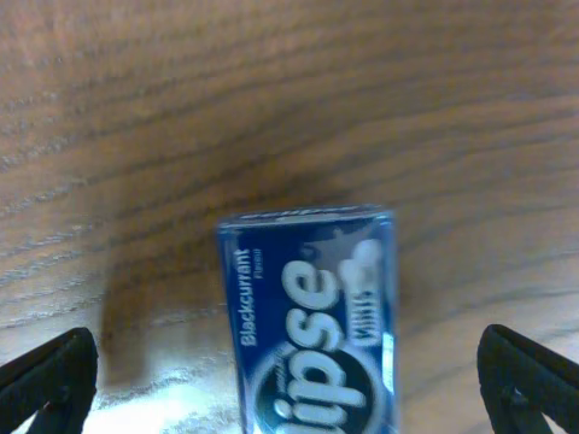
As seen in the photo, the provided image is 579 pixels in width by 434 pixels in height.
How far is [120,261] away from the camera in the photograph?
101 millimetres

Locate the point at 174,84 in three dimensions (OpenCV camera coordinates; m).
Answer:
(-0.029, -0.034, 0.099)

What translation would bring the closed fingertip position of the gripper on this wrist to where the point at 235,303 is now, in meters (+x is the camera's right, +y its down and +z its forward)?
(-0.009, -0.016, -0.014)

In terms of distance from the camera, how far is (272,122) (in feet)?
0.33

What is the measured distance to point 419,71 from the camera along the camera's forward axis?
0.10m

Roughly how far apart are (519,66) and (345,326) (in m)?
0.09

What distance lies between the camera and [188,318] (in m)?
0.10

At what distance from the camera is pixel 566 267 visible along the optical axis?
0.11 metres

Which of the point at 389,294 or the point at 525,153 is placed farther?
the point at 525,153

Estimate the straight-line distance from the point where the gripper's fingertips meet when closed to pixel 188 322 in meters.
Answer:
0.03

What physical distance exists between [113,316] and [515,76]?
4.95 inches

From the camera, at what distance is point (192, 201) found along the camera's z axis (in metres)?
0.10

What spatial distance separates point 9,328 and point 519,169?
14.3cm

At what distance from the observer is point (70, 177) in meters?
0.10

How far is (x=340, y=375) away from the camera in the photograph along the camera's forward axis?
8.3cm

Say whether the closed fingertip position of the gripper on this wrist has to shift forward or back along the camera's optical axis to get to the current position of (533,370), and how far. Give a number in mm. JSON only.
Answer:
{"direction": "back", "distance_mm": 21}

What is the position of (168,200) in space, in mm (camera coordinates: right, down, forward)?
(-32, -4, 101)

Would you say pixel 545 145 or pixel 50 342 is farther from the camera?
pixel 545 145

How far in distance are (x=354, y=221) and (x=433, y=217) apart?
37mm

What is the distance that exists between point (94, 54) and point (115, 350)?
3.02 inches

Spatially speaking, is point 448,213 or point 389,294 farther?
point 448,213

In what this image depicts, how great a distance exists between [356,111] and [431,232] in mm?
39

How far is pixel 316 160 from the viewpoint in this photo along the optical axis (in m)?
0.10

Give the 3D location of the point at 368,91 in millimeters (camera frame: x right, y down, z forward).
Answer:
(21, -33, 103)

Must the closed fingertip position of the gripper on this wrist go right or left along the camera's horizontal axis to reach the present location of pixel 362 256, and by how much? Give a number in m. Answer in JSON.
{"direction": "right", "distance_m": 0.017}
